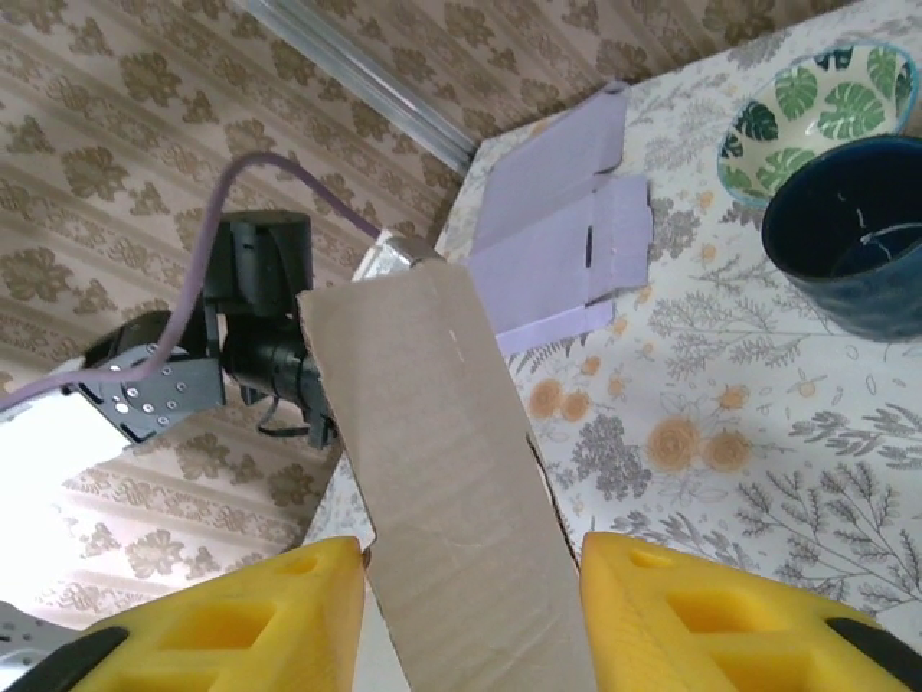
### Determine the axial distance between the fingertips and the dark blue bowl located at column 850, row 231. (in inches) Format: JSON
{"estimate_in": 10.9}

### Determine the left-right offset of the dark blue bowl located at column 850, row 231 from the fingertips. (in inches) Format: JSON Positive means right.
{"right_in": 9.6}

